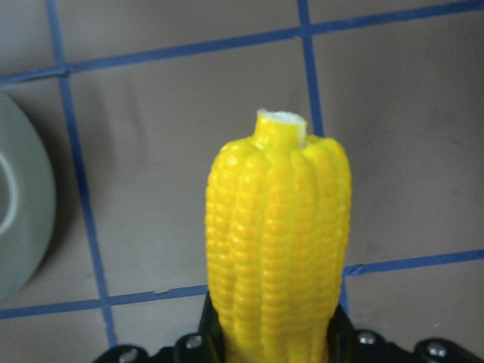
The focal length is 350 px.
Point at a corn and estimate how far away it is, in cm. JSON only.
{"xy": [280, 188], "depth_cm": 9.9}
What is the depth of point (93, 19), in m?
0.319
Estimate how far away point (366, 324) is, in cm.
34.2
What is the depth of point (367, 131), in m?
0.324
